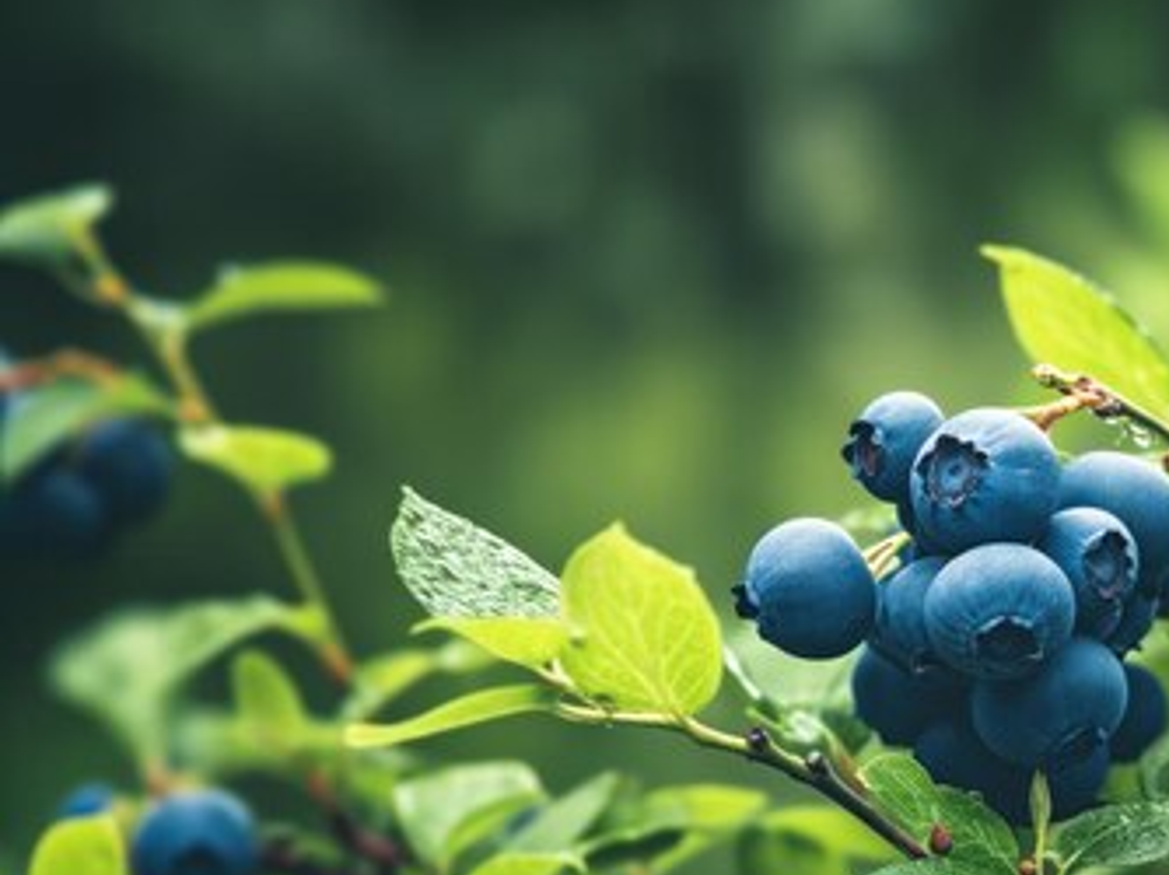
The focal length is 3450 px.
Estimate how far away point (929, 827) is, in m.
0.30
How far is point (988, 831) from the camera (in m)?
0.30
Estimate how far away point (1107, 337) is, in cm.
32.9
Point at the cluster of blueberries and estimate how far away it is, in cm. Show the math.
Position in the image: (992, 600)
Edge pixels: (796, 519), (1160, 684)
Apparent size = √((1160 − 796)² + (684 − 519)²) = 400 px
Physical size ≈ 3.4 cm
Distance = focal length × physical size / apparent size = 3450 × 3.4 / 400 = 29.3 cm
